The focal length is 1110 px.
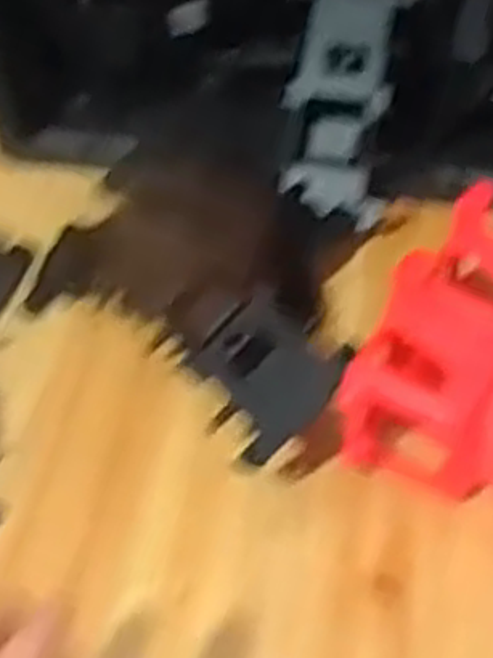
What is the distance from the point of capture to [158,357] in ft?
1.939

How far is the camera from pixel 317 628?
1.633 feet

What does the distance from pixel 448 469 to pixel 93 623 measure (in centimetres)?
17.2

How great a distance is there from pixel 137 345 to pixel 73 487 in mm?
84

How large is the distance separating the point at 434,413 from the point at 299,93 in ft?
0.779

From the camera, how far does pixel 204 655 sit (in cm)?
49.3

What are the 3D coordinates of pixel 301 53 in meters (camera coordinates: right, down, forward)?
(0.032, -0.165, 0.653)

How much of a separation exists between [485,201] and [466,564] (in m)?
0.177

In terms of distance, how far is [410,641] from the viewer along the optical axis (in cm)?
49.3

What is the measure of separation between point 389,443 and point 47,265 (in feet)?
0.755

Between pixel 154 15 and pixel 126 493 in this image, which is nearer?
pixel 126 493

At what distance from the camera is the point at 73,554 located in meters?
0.533

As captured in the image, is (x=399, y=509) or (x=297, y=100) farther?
(x=297, y=100)

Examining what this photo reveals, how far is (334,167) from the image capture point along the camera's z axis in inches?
25.34

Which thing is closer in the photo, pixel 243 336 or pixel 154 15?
pixel 243 336

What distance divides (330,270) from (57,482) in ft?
0.602

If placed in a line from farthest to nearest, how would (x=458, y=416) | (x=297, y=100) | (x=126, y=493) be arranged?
(x=297, y=100) > (x=126, y=493) > (x=458, y=416)

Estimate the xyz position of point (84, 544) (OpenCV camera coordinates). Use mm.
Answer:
(-72, 96, 536)

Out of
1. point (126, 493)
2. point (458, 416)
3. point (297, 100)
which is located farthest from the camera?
point (297, 100)

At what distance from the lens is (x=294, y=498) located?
1.773 feet

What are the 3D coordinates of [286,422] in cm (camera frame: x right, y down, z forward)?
(1.9, 4.2, 51.9)

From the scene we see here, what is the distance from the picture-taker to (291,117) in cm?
65.5

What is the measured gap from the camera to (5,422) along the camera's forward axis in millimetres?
582
